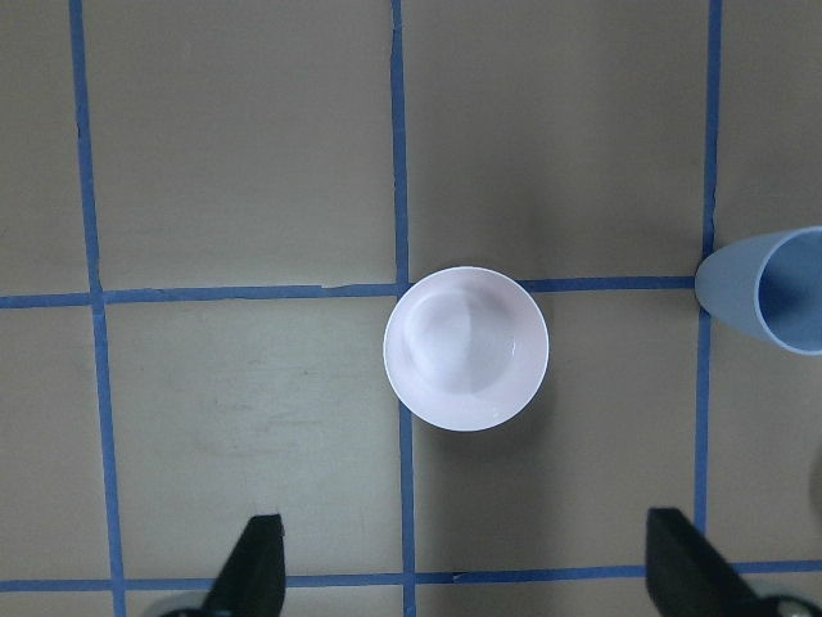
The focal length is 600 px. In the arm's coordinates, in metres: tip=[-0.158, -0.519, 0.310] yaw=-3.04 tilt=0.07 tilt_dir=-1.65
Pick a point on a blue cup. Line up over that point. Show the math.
Blue cup: pixel (740, 283)
Going straight down, the gripper lands at: (429, 365)
Offset right in the picture ≈ 0.199 m
Offset up in the picture ≈ 0.059 m
Picture right, in the arm's axes = (cos(yaw), sin(yaw)) = (cos(-3.04), sin(-3.04)) = (-0.995, -0.101)
Picture up, in the arm's axes = (-sin(yaw), cos(yaw)) = (0.101, -0.995)
Move = offset right × picture right + offset up × picture up = 0.199 × (-0.995, -0.101) + 0.059 × (0.101, -0.995) = (-0.192, -0.079) m
Goal = tip + move = (-0.158, -0.519) + (-0.192, -0.079) = (-0.350, -0.598) m
Distance to move = √((-0.192)² + (-0.079)²) = 0.208 m
Lined up to begin with (within 0.02 m)? 0.208 ≥ 0.02, so no
